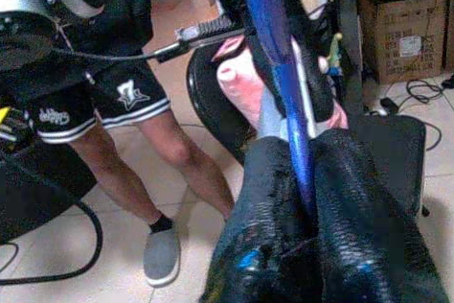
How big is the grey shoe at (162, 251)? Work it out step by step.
Physical size ≈ 16.9 cm
Edges: (162, 231), (162, 286)
Size in the image = 286 - 231 = 55 px
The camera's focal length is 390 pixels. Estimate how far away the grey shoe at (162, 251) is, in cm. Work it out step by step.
Distance = focal length × physical size / size in the image = 390 × 16.9 / 55 = 119.8 cm
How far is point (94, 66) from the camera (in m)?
0.876
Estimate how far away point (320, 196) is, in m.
0.070
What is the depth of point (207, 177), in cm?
107.4
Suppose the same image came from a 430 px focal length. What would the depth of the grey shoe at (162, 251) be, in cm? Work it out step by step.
Distance = focal length × physical size / size in the image = 430 × 16.9 / 55 = 132.1 cm
